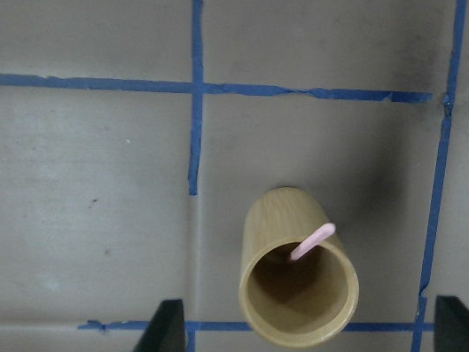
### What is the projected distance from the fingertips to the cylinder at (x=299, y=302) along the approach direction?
0.17 m.

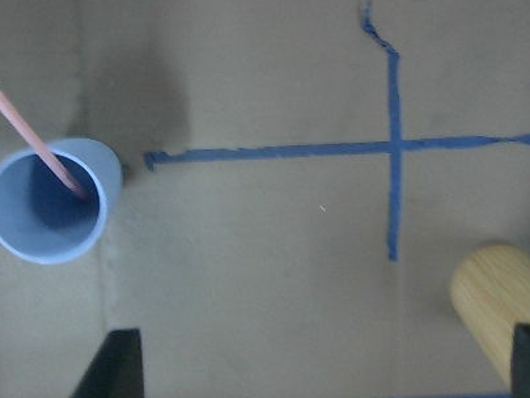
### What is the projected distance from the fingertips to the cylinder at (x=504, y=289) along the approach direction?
0.28 m.

